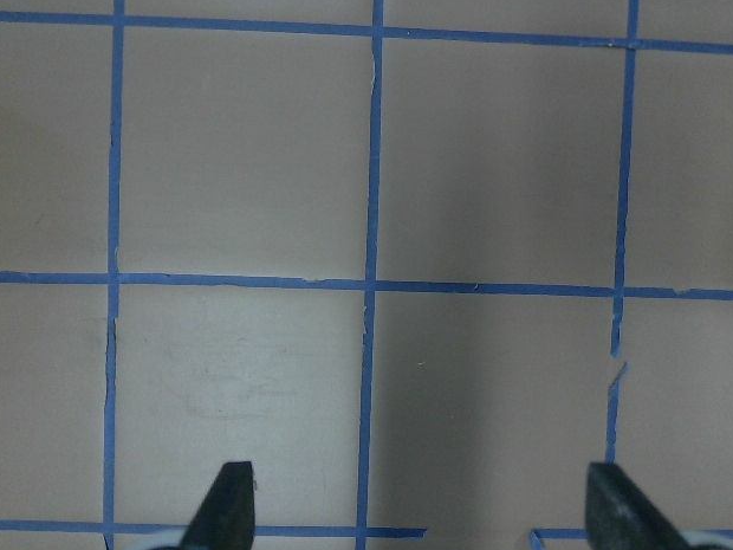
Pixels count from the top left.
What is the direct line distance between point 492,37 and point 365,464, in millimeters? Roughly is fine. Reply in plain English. The distance separating point 492,37 and point 365,464 is roughly 423mm.
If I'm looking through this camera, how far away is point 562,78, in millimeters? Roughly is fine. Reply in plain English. Point 562,78 has a depth from the camera of 520mm.
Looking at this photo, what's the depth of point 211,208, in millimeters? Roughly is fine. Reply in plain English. The camera is separated from point 211,208 by 514mm.
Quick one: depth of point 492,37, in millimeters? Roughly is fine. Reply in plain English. Point 492,37 lies at roughly 518mm from the camera.
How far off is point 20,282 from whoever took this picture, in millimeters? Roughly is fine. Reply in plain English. The camera sees point 20,282 at a depth of 509mm.
